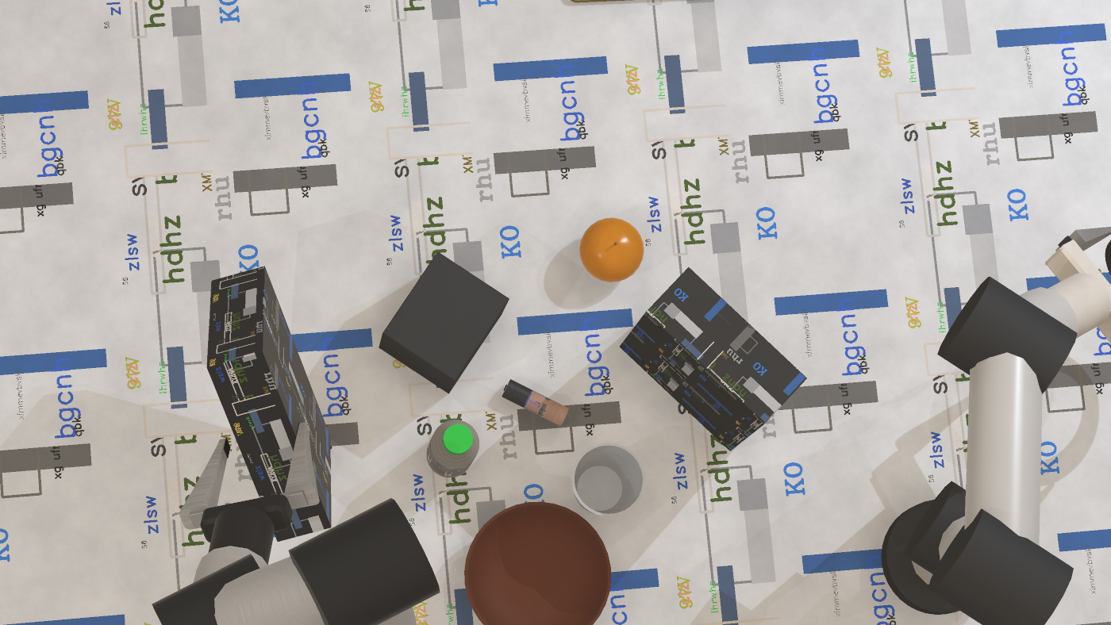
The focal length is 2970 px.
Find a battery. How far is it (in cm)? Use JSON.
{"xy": [535, 402], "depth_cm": 313.4}
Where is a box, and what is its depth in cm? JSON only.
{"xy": [443, 322], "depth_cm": 306.4}
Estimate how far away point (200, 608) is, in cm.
265.3
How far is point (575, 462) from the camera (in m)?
3.065
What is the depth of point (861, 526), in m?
3.168
